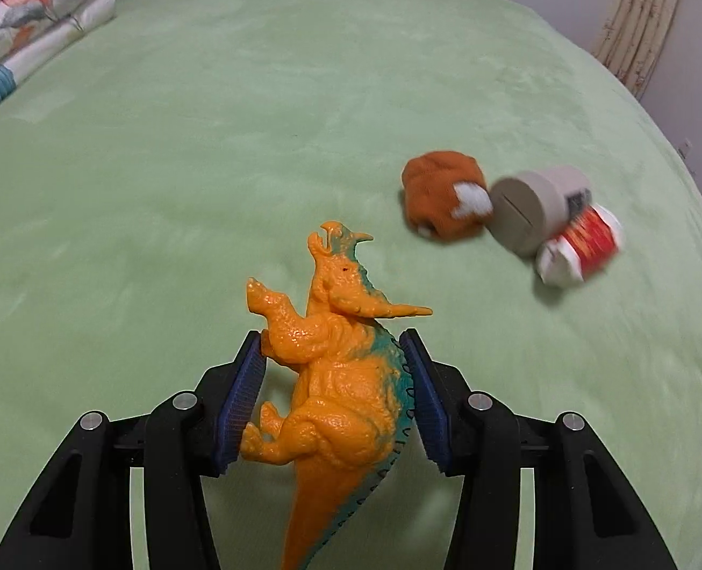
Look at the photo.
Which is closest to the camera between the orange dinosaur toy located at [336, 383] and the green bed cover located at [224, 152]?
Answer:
orange dinosaur toy
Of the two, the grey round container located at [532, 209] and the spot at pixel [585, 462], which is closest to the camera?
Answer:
spot at pixel [585, 462]
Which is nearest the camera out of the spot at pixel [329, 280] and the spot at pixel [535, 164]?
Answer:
spot at pixel [329, 280]
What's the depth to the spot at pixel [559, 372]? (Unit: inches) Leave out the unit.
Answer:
6.1
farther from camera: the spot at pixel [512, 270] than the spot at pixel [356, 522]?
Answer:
yes
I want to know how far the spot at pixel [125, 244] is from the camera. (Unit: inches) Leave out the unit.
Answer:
6.9
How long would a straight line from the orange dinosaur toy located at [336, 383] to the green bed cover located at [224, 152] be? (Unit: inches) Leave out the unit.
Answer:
8.1
